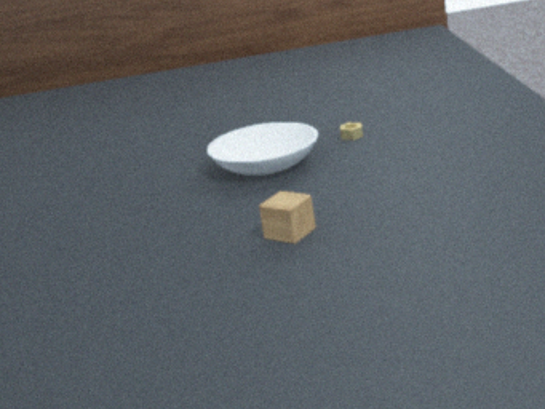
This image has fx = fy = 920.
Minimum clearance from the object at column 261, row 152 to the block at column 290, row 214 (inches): 4.4 inches
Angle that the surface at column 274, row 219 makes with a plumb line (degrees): 0°
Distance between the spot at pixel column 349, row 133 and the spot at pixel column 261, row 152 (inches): 4.3 inches
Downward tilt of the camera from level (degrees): 22°
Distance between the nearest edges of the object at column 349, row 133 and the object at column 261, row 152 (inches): 1.8 inches
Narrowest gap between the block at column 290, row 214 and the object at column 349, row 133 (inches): 9.4 inches
